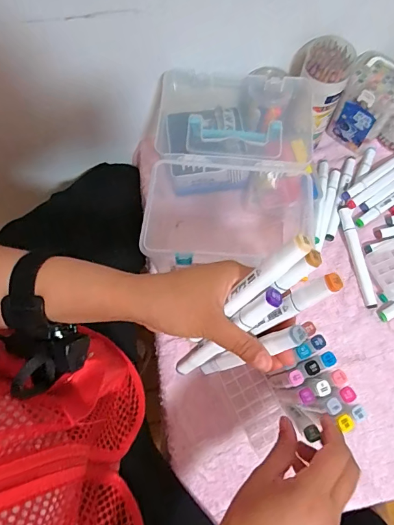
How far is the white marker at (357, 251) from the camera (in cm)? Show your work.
Opposite edges: (342, 207), (371, 308)
True size parallel to the image plane ≈ 15.4 cm
Apparent size = √((371 - 342)² + (308 - 207)²) = 105 px
Focal length ≈ 380 px
Distance from the camera = focal length · true size / apparent size = 380 · 15.4 / 105 = 55.7 cm
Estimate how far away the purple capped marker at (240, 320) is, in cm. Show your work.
Opposite edges: (179, 373), (279, 291)
True size parallel to the image plane ≈ 11.2 cm
Apparent size = √((279 - 179)² + (373 - 291)²) = 129 px
Distance from the camera = focal length · true size / apparent size = 380 · 11.2 / 129 = 33.0 cm
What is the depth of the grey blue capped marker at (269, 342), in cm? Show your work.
Opposite edges: (200, 368), (315, 330)
True size parallel to the image plane ≈ 10.7 cm
Apparent size = √((315 - 200)² + (368 - 330)²) = 121 px
Distance from the camera = focal length · true size / apparent size = 380 · 10.7 / 121 = 33.6 cm
